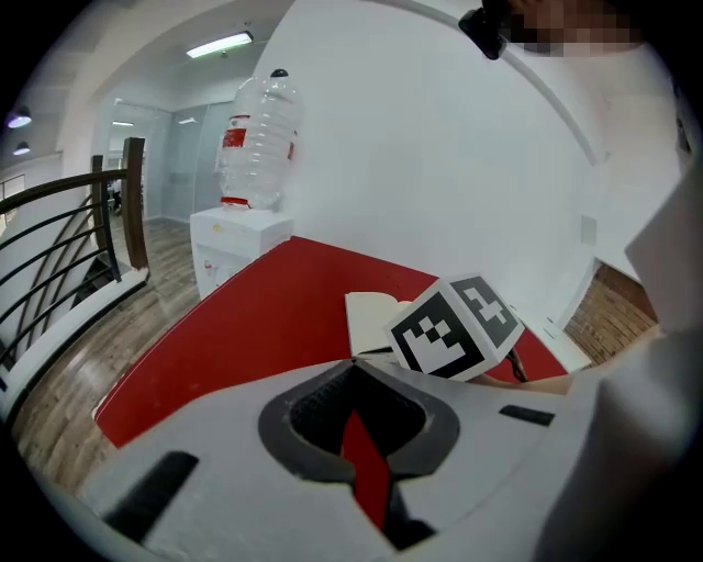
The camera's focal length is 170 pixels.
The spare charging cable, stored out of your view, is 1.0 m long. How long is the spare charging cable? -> 1.0 m
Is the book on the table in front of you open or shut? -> It is lying open.
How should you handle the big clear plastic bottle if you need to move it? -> Support it with a steady, gentle grip so that the thin plastic isn't crushed or knocked over.
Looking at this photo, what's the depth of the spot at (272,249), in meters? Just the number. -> 0.535
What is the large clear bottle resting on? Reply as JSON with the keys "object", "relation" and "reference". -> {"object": "large clear bottle", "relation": "on", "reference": "white water dispenser"}
